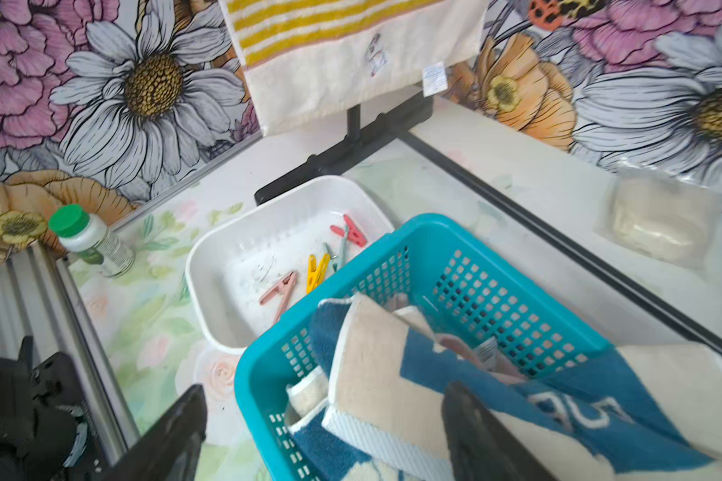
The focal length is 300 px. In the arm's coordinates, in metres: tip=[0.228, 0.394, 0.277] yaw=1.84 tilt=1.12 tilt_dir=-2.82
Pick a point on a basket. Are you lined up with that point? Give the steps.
Basket: at (414, 227)
Going straight down, the gripper lands at: (345, 439)
Error right in the picture ≈ 0.079 m
Error up in the picture ≈ 0.176 m
Picture right, in the arm's axes = (cos(yaw), sin(yaw)) = (cos(1.84), sin(1.84)) = (-0.266, 0.964)
Picture up, in the arm's axes = (-sin(yaw), cos(yaw)) = (-0.964, -0.266)
Move = error right × picture right + error up × picture up = 0.079 × (-0.266, 0.964) + 0.176 × (-0.964, -0.266) = (-0.191, 0.029) m
New position = tip + move = (0.228, 0.394) + (-0.191, 0.029) = (0.037, 0.423) m
Distance to move = √((-0.191)² + 0.029²) = 0.193 m
Lined up (within 0.02 m)? 0.193 ≥ 0.02, so no
